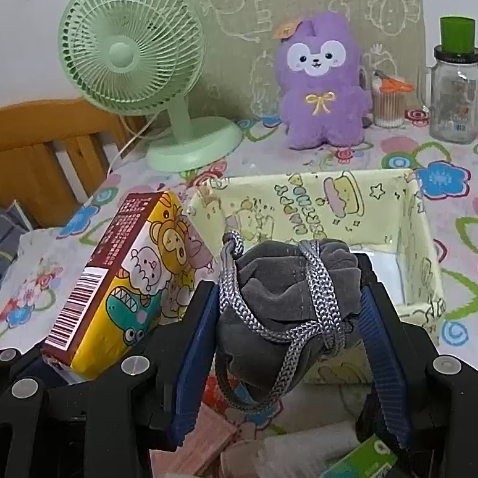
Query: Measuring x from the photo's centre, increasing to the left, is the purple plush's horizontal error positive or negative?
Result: Negative
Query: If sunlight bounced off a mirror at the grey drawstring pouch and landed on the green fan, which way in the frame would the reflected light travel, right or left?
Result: Left
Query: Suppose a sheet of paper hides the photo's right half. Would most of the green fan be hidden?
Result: No
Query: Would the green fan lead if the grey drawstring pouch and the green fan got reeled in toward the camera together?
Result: No
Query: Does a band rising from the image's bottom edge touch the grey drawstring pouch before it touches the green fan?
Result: Yes
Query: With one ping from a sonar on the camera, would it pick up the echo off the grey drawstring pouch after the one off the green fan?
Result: No
